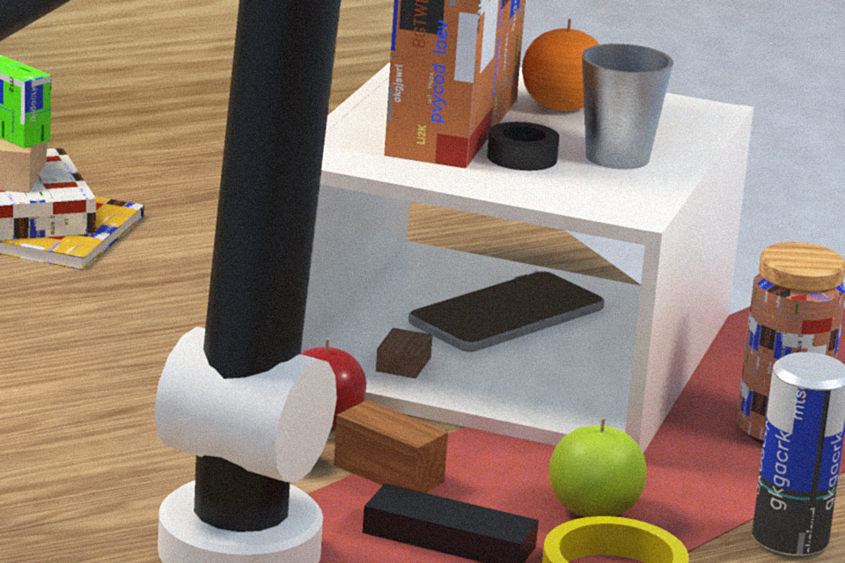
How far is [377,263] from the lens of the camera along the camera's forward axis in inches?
89.81

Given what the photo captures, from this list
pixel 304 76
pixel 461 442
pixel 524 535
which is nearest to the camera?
pixel 304 76

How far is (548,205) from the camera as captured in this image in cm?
198.7

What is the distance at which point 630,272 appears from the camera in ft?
13.146

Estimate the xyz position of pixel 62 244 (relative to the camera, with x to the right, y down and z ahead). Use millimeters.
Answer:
(-296, -30, 2295)

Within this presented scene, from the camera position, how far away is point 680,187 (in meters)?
2.035

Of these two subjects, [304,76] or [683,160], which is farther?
[683,160]

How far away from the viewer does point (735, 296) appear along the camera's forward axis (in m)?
3.953

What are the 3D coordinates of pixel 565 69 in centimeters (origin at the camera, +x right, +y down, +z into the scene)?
(10.9, -16.1, 213.4)

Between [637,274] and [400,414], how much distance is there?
2049 millimetres

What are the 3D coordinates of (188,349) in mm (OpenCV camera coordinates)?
(-150, 44, 1799)

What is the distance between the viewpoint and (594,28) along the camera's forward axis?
5.034 metres

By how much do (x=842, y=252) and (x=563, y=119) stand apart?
6.705 feet

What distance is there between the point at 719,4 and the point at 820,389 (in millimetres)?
3425

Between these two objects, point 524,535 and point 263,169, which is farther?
point 524,535

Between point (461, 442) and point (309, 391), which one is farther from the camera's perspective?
point (461, 442)

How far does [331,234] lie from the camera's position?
215.2 centimetres

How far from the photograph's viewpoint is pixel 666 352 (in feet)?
6.731

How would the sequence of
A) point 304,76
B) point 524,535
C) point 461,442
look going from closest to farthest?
point 304,76, point 524,535, point 461,442

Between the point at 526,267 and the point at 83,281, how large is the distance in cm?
36.5

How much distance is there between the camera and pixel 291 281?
1765mm

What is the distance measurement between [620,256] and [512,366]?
76.37 inches

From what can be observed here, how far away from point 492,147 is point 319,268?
0.179 metres
